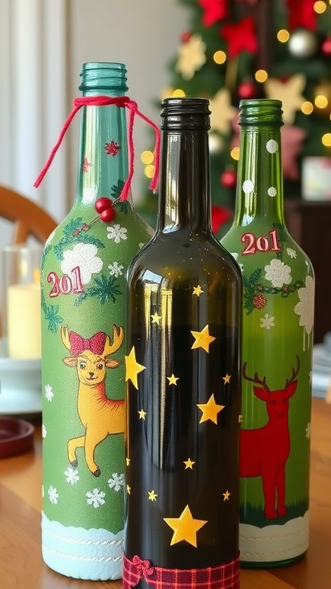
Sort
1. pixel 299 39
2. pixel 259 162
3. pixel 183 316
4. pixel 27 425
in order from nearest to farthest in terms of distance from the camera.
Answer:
pixel 183 316 → pixel 259 162 → pixel 27 425 → pixel 299 39

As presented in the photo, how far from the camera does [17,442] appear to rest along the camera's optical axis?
0.85 meters

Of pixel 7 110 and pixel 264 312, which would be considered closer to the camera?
pixel 264 312

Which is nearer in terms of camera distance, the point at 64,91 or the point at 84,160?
the point at 84,160

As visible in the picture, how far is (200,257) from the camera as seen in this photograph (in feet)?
1.57

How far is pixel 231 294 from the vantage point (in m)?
0.49

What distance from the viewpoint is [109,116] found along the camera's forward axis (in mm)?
541

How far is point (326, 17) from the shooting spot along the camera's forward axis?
2757mm

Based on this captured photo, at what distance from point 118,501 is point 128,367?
0.09 m

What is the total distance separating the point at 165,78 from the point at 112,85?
8.30 ft

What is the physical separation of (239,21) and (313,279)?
2.40 m

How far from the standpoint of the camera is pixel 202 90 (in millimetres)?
2811

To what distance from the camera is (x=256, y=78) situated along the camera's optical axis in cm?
275

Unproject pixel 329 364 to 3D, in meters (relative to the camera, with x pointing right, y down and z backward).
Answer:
(0.27, 0.12, -1.54)

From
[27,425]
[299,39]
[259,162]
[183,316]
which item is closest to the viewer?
[183,316]

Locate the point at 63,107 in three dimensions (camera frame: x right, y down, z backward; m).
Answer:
(-0.31, -0.57, -2.83)

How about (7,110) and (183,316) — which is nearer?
(183,316)

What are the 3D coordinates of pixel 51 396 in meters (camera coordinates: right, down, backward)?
(-0.07, 0.06, -0.55)

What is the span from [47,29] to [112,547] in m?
2.46

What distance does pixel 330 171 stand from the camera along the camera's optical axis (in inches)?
106

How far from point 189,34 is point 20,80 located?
1.79 ft

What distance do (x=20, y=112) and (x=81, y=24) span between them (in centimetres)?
33

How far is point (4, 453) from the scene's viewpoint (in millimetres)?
841
